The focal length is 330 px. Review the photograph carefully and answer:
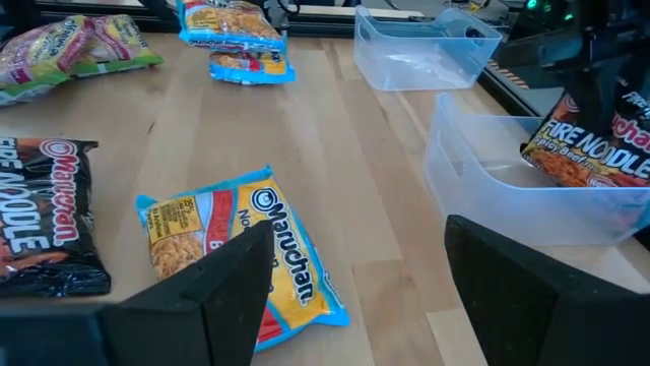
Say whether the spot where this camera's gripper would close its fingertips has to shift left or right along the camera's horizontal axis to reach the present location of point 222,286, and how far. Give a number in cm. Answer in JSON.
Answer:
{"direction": "left", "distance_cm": 3.1}

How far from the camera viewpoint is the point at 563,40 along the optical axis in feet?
0.82

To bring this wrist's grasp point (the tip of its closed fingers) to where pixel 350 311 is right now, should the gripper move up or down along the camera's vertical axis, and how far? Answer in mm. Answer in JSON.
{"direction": "down", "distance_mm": 75}

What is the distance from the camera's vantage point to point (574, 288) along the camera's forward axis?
0.208 ft

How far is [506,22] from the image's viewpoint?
3387 mm

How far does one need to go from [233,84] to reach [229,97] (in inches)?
1.34

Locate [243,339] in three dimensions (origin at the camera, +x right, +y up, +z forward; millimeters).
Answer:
(-20, -38, 80)

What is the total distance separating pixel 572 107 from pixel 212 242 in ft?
1.12

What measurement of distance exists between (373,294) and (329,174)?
13.7 centimetres

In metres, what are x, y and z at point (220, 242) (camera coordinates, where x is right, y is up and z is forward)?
(-0.072, -0.041, 0.229)

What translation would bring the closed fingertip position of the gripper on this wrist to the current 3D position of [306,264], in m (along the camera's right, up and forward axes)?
(-0.024, -0.039, 0.124)

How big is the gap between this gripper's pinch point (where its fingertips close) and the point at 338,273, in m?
0.16

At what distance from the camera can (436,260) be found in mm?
280

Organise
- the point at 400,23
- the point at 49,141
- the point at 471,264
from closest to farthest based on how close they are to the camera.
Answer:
the point at 471,264, the point at 49,141, the point at 400,23

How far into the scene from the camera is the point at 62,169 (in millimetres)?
251

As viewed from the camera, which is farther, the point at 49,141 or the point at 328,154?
the point at 328,154

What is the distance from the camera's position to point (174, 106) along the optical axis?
408 mm

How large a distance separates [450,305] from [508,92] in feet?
1.24

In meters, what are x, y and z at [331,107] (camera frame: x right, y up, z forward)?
(0.009, 0.101, 0.443)

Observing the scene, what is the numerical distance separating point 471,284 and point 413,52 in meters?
0.44

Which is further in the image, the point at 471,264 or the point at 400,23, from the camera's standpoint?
the point at 400,23

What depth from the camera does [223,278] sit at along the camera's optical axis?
2.70 inches

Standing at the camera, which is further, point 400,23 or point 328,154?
point 400,23

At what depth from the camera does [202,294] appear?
0.06 meters

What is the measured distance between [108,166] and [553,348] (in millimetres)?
368

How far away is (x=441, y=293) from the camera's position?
25.8cm

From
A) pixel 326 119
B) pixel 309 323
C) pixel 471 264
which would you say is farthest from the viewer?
pixel 326 119
